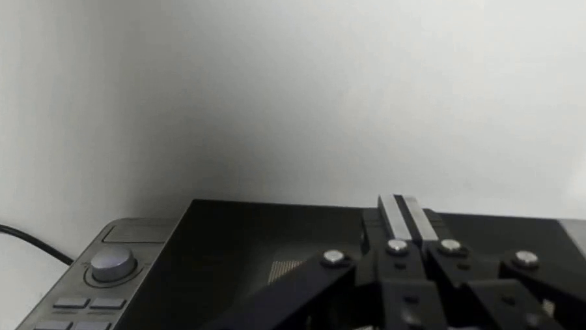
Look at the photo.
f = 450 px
I need to know: is point (434, 176) over 20 centimeters from the camera?
Yes.
what is distance of point (48, 263) to the camera
47.5 centimeters.
Need depth of point (10, 90) from the camera.
39.3 centimeters.
Can you estimate how far point (246, 213) is from point (10, 90)?
22.7 centimeters.
